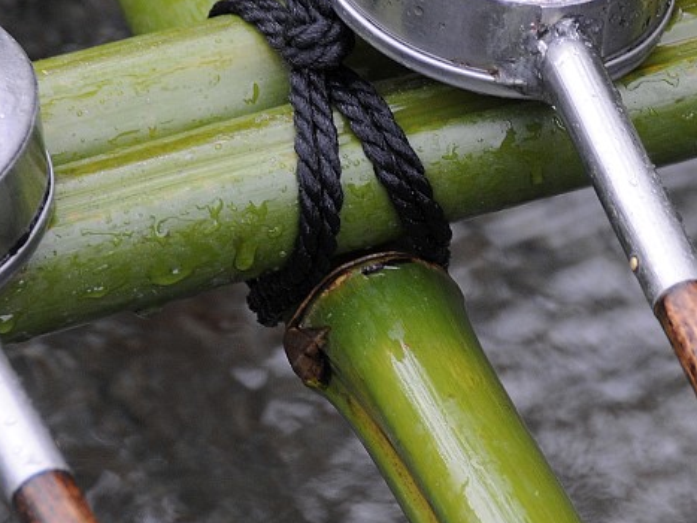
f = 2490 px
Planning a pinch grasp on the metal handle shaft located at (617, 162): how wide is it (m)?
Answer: 0.014 m
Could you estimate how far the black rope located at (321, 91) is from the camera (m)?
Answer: 0.631 m
